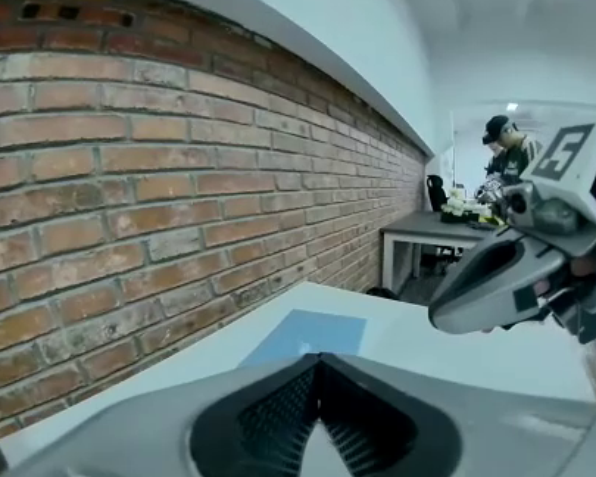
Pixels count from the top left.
Q1. In this photo, does the point at 131,227 lie less than 600 millimetres from the point the shot was taken from?
A1. yes

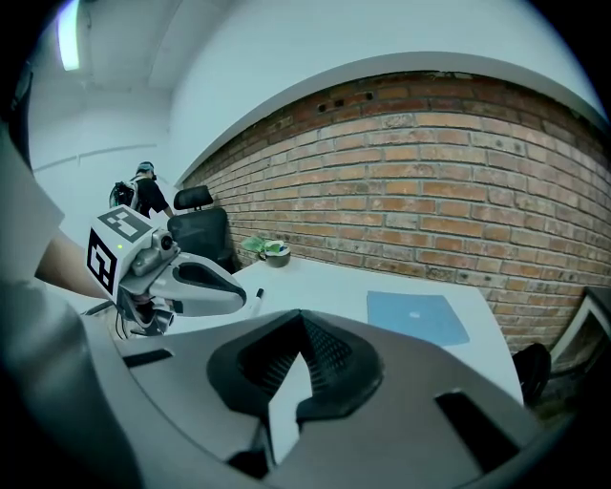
Q2. In this photo, does the point at 206,290 lie less than 80 millimetres from the point the shot was taken from?
A2. no

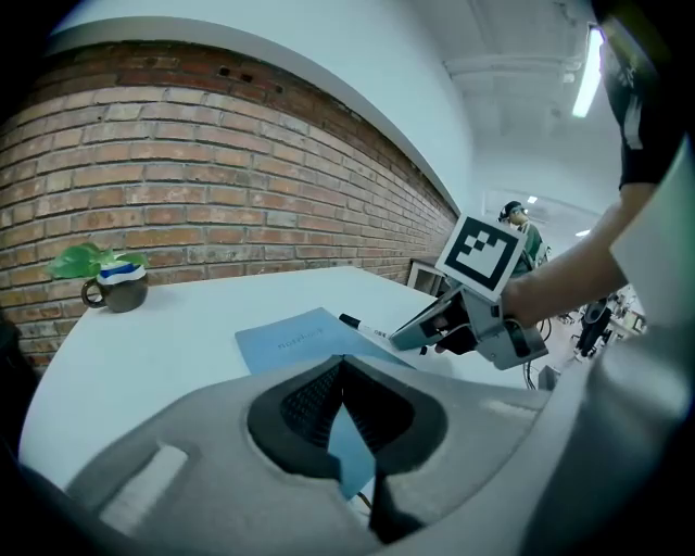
Q3. In this photo, does the point at 353,370 lie less than 200 millimetres from the point the shot was taken from?
A3. yes

